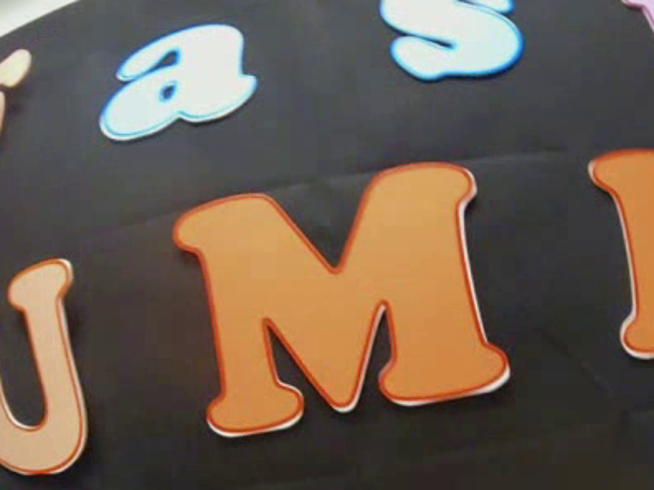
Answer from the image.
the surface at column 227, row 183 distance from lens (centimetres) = 61.4
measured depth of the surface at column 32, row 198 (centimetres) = 65.7
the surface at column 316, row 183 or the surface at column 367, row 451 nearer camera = surface at column 367, row 451
